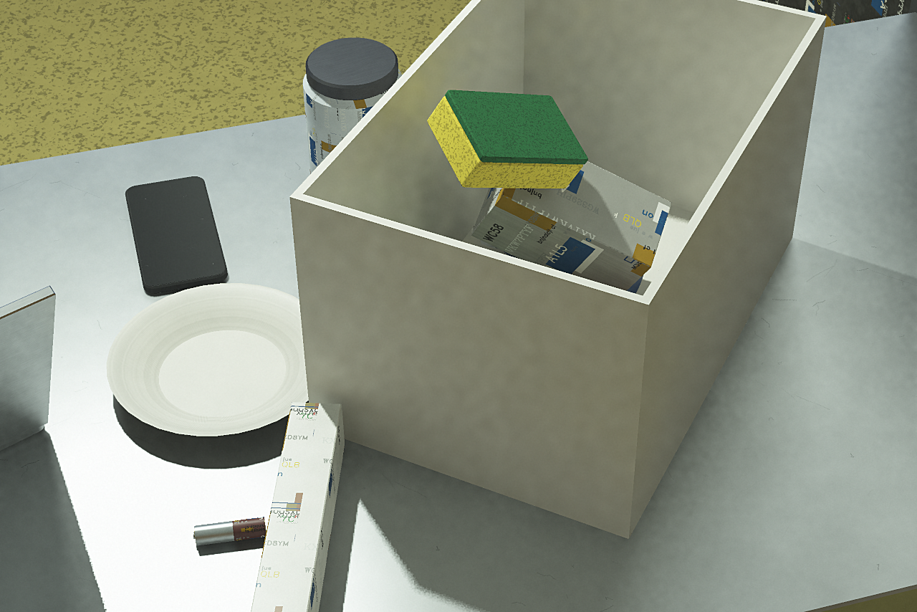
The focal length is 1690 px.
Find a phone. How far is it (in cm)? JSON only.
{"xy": [175, 235], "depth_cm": 145.8}
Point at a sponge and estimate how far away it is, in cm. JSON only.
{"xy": [506, 140], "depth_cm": 121.2}
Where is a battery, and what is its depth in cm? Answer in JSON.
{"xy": [229, 531], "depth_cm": 119.7}
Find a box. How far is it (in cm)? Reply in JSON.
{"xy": [578, 226], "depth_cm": 127.7}
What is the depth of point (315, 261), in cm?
117.6
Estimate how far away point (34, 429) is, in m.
1.282
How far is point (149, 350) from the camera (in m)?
1.344
